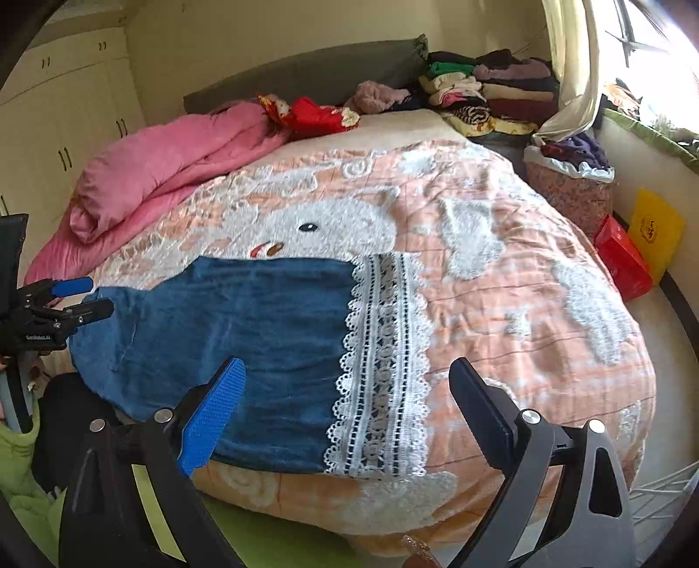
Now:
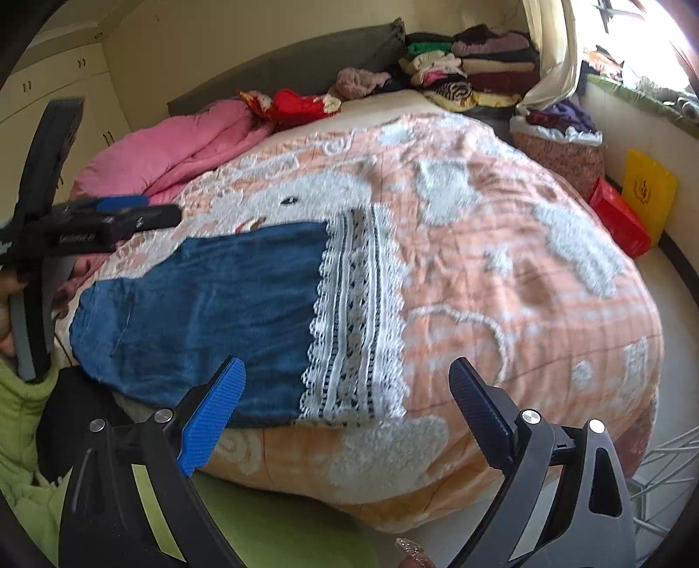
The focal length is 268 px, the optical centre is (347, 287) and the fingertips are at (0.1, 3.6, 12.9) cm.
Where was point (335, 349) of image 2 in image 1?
[361, 408]
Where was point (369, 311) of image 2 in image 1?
[397, 373]
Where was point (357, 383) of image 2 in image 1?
[384, 446]
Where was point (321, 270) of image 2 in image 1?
[348, 322]
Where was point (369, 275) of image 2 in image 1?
[398, 335]
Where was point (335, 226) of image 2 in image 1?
[362, 272]
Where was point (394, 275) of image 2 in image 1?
[421, 335]
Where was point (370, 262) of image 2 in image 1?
[399, 320]
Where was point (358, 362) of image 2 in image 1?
[385, 425]
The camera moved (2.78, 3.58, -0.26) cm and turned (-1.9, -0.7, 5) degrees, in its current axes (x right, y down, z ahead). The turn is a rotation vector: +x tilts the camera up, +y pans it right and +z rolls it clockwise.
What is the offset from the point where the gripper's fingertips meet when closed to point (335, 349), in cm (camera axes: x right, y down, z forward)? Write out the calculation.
In image 1: (361, 408)
Lens distortion: too large to triangulate
Depth by eye ≈ 18.2 cm
Right of the camera = (x − centre x) × depth ÷ focal length = (335 − 347) × 18.2 ÷ 268 = -0.8 cm
Down from the camera = (y − centre y) × depth ÷ focal length = (349 − 287) × 18.2 ÷ 268 = 4.2 cm
From the fingertips = (right, down, depth) − fingertips = (-0.8, 4.2, 18.2) − (0.1, 3.6, 12.9) = (-0.9, 0.6, 5.3) cm
Is that point where the fingertips would close? no
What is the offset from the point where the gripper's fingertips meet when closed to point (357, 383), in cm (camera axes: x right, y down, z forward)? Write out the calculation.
In image 1: (384, 446)
Lens distortion: too large to triangulate
Depth by eye ≈ 15.4 cm
Right of the camera ≈ 0.6 cm
Down from the camera ≈ 5.8 cm
From the fingertips = (right, down, depth) − fingertips = (0.6, 5.8, 15.4) − (0.1, 3.6, 12.9) = (0.5, 2.2, 2.5) cm
Is that point where the fingertips would close? no
